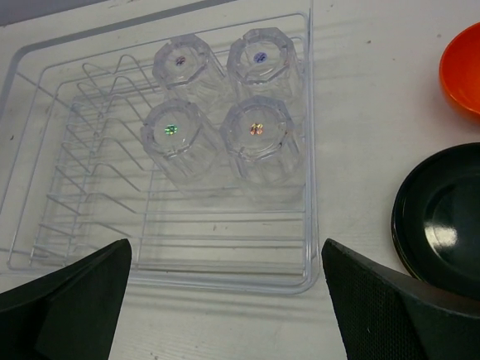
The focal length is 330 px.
- Which way should I slide the crop box to centre the orange bowl at pixel column 462, row 67, left or right? Return JSON.
- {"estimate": "right"}
- Suppose a toy car drives from the orange bowl at pixel column 462, row 67 straight to the photo's right side. Does it have to cross the middle of the photo? Return JSON.
- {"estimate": "no"}
